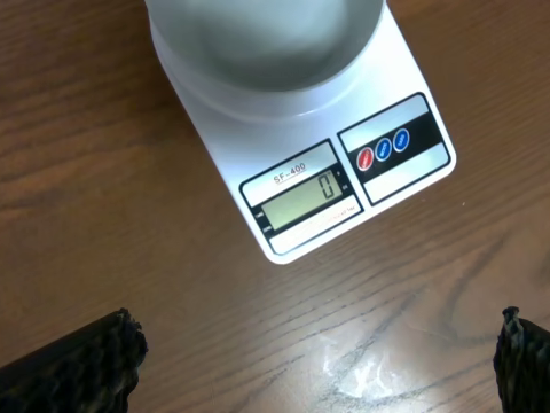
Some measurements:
Query: Is the scale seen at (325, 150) at a distance of less than 3 inches from the tips of the gripper fingers?
a. No
b. Yes
Result: a.
